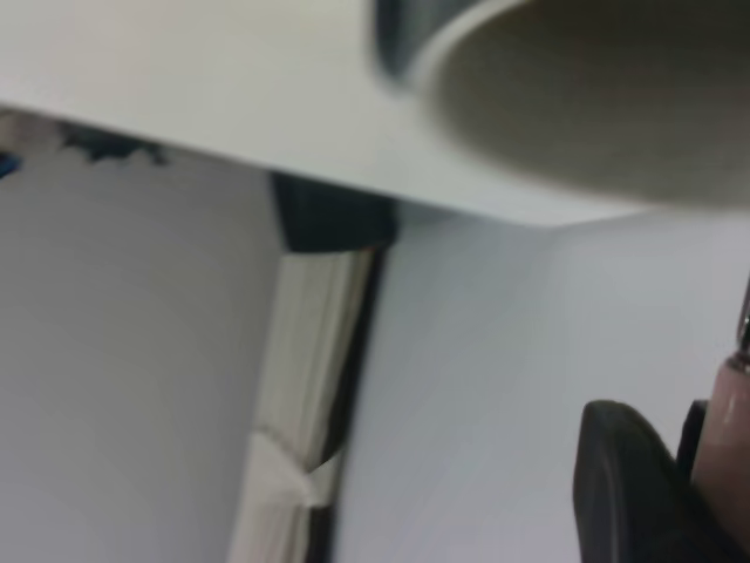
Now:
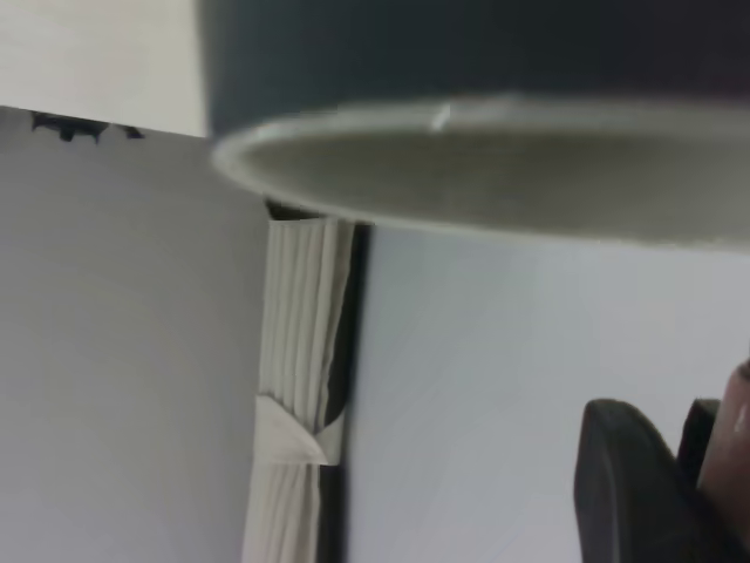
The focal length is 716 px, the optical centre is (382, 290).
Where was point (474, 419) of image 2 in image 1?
[476, 464]
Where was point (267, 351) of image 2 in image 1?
[268, 384]
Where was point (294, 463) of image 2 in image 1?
[284, 504]
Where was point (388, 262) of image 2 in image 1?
[399, 303]
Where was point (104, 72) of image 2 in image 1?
[156, 81]
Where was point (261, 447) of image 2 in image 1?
[252, 482]
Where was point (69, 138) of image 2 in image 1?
[96, 158]
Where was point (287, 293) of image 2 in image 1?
[294, 328]
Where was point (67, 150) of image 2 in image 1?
[92, 169]
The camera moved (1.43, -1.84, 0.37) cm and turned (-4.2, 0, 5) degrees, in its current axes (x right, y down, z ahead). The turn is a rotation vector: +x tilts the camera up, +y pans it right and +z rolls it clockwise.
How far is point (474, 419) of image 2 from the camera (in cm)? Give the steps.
In image 1: (476, 464)
Lens distortion: small
With the camera's turn undone = (476, 464) rotated by (4.2, 0, -5) degrees = (487, 401)
Parallax in y = 401 − 419 = -18 px
Pixels from centre = 401 − 290 = 111 px
Depth = (focal length × move down − pixels from centre × move ahead) / parallax = (716 × (-1.84) − 111 × 0.37) / (-18) = (-1317.44 − 41.07) / (-18) = -1358.51 / (-18) = 75.5 cm
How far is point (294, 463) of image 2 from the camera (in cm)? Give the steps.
In image 1: (284, 504)
Lens distortion: small
With the camera's turn undone = (284, 504) rotated by (4.2, 0, -5) degrees = (302, 456)
Parallax in x = 302 − 294 = 8 px, too small to triangulate
Depth ≈ 121.5 cm
